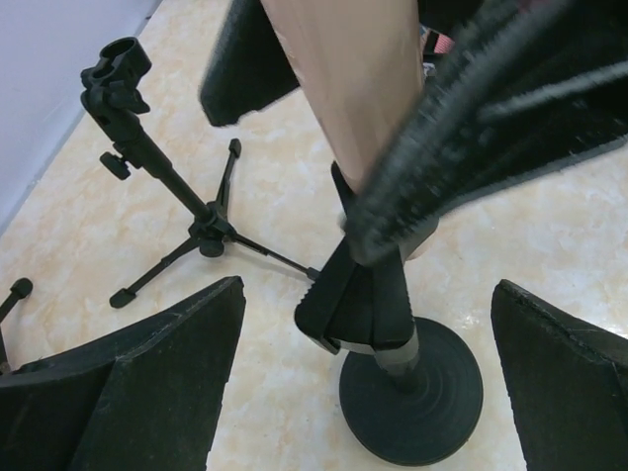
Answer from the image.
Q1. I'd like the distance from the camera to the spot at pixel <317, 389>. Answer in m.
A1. That's 0.348m.

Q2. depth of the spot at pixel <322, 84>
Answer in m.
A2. Looks like 0.102m.

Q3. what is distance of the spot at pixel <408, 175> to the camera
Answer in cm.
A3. Close to 7.7cm.

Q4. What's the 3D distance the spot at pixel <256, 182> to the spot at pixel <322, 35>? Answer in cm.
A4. Around 38.9cm, point to point.

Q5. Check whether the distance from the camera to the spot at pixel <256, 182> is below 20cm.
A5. No

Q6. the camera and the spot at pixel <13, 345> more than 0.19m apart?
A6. Yes

